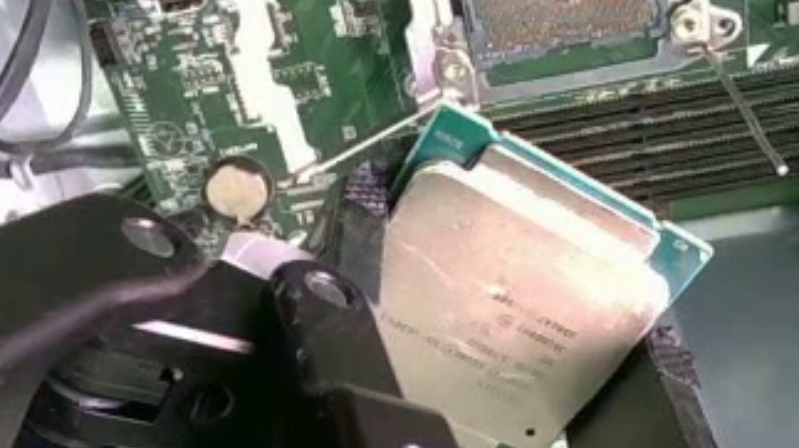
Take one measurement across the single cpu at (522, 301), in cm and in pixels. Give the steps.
Real span ≈ 4.3 cm
Opposite edges: (388, 210), (615, 365)
Span in pixels = √((615 − 388)² + (365 − 210)²) = 275 px
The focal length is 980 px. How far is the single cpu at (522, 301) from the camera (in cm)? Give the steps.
Depth = focal length × real span / span in pixels = 980 × 4.3 / 275 = 15.3 cm
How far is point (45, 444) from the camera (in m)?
0.103
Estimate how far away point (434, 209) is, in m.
0.141
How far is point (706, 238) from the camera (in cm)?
32.7
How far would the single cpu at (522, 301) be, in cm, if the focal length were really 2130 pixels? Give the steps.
Depth = focal length × real span / span in pixels = 2130 × 4.3 / 275 = 33.3 cm
